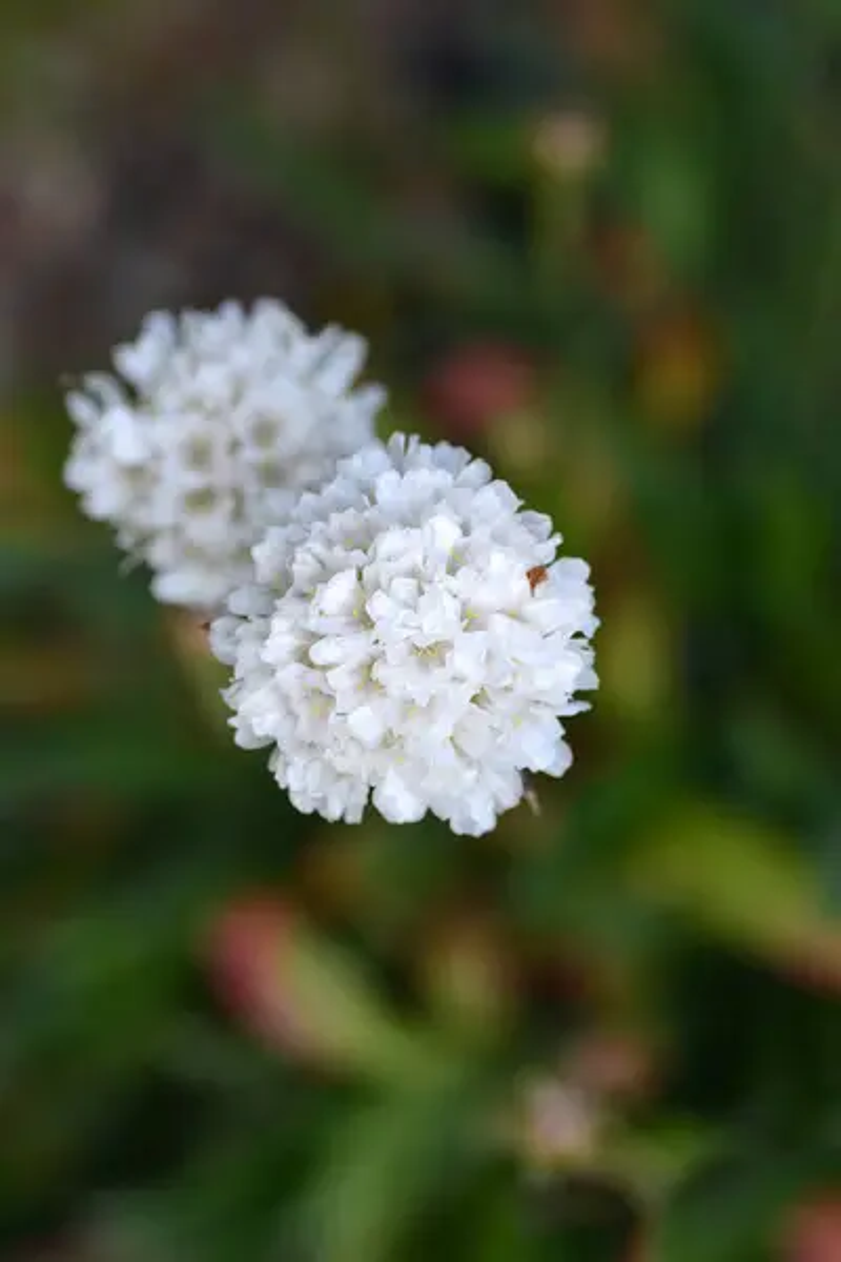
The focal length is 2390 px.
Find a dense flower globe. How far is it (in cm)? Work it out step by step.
Position in the image: (408, 642)
Edge pixels: (358, 819), (455, 449)
Size in the image = √((455 − 358)² + (819 − 449)²) = 383 px
Actual size ≈ 2.5 cm
Distance from the camera = focal length × actual size ÷ size in the image = 2390 × 2.5 ÷ 383 = 15.6 cm
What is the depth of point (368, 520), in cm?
15.7
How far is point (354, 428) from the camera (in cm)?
17.7
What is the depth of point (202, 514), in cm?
17.8
